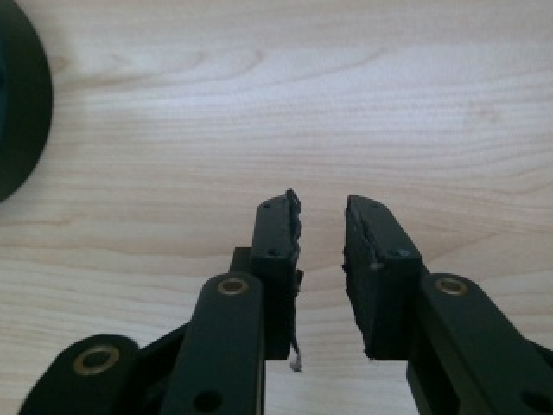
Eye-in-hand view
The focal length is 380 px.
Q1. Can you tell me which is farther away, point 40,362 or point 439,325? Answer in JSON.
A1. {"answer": "point 40,362"}

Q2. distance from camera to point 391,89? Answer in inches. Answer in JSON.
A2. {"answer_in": 7.7}

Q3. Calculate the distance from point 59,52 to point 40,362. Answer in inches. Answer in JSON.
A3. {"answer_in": 7.5}

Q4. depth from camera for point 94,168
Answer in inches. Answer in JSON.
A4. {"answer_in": 8.9}

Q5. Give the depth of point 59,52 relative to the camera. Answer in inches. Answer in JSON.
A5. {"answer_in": 8.7}

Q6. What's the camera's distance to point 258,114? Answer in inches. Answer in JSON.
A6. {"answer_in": 8.1}

